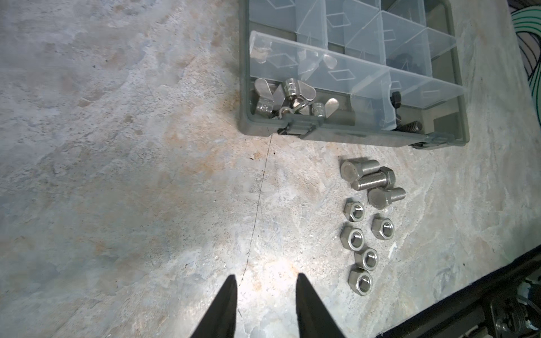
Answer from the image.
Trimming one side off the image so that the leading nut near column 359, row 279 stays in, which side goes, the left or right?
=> left
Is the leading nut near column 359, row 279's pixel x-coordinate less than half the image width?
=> no
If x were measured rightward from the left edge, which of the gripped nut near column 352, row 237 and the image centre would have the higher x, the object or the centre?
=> the object
